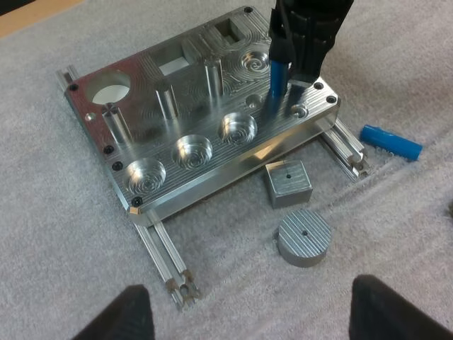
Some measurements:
To reach the blue cylinder @ (375,136), the machined silver metal fixture plate @ (194,127) would have to move horizontally in the image, toward the right.
If the robot picked up the square block @ (290,188), it would carry it to the blue cylinder @ (375,136) by moving it to the right in the frame.
In this shot, the vertical image direction of the blue cylinder @ (375,136) with respect to the square block @ (290,188) is up.
